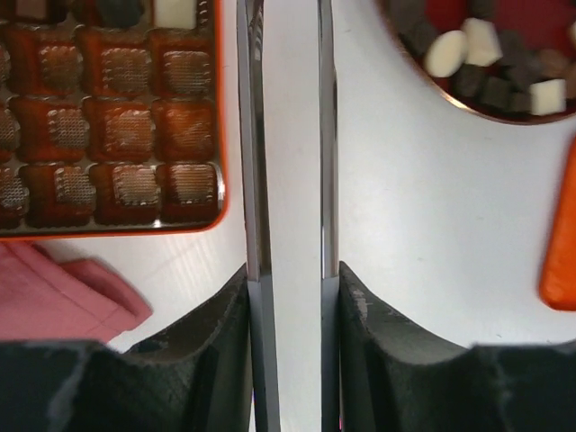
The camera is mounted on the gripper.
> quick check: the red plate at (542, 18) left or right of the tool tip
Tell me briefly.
Confirmed: right.
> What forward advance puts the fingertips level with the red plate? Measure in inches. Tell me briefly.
10.3 inches in the pointing direction.
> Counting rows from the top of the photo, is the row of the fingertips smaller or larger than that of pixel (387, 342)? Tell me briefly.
The row number is smaller for the fingertips.
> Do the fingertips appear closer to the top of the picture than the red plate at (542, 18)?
No.
